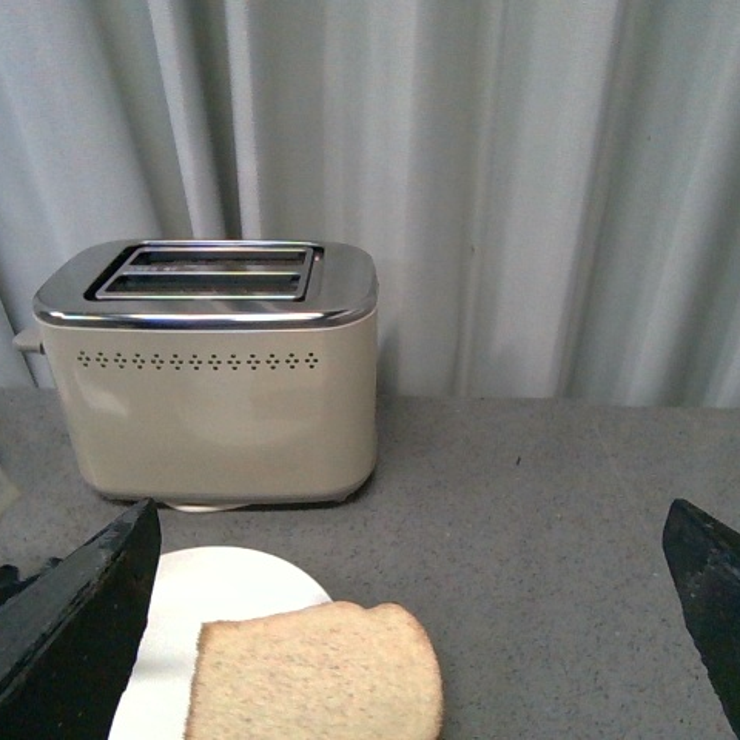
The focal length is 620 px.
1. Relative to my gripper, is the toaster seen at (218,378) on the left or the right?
left
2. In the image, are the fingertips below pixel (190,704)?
no
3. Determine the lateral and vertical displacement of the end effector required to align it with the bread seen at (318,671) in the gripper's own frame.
2.6 centimetres left, then 25.7 centimetres down
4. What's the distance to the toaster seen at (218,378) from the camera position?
43.8 centimetres
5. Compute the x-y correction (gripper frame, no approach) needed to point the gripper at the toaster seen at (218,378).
10.2 centimetres left, then 15.0 centimetres down
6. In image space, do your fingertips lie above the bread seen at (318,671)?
yes
